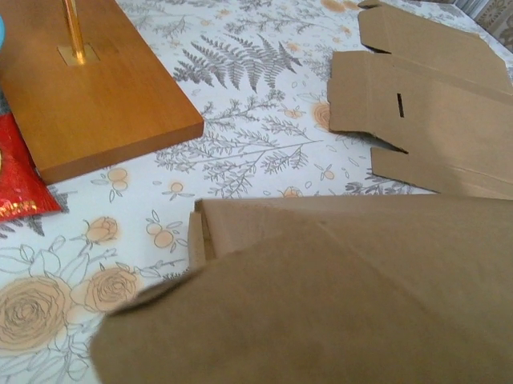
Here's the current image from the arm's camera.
A card covers exactly one half of the image, left or right. Which half must it be if the part of the cardboard located at x=431, y=92 is showing?
Answer: left
Suppose I mirror this picture across its horizontal axis. Would the cardboard located at x=431, y=92 then appear on the right or left?
Answer: right
